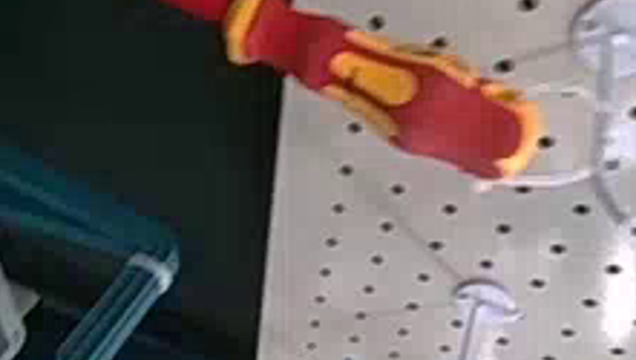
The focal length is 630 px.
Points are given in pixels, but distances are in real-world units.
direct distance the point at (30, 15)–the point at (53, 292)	0.319m.
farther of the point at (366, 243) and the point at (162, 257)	The point at (366, 243).
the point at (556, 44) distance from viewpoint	0.246m.
